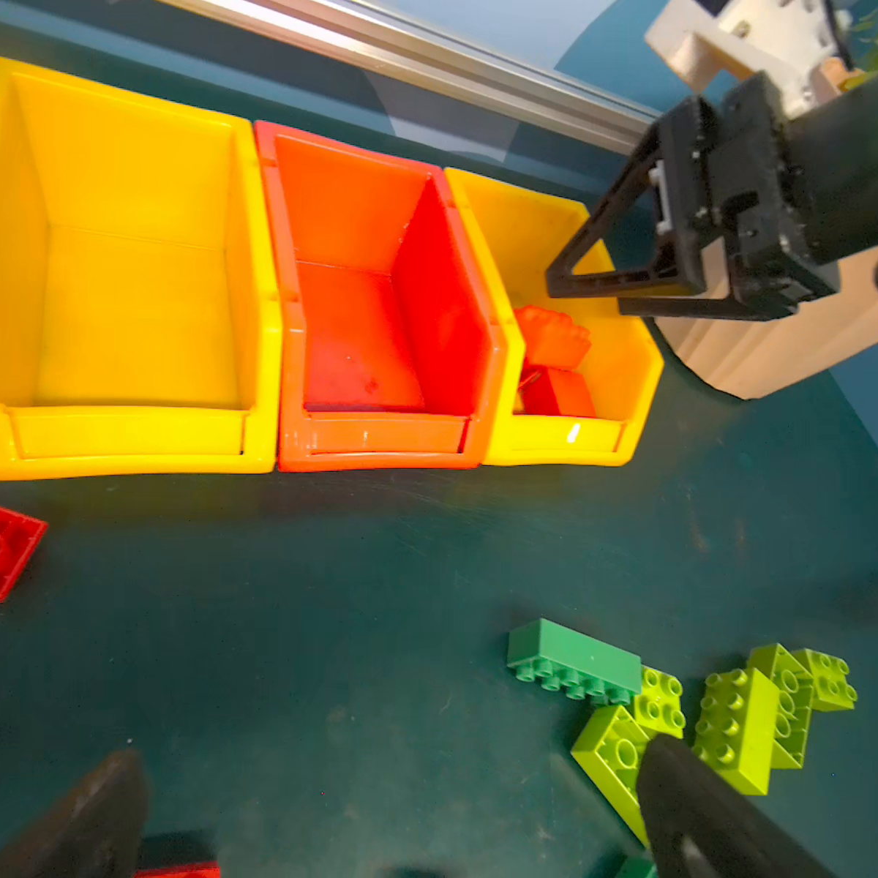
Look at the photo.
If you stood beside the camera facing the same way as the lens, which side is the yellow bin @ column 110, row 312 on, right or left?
left
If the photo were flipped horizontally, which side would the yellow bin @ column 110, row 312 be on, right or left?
right
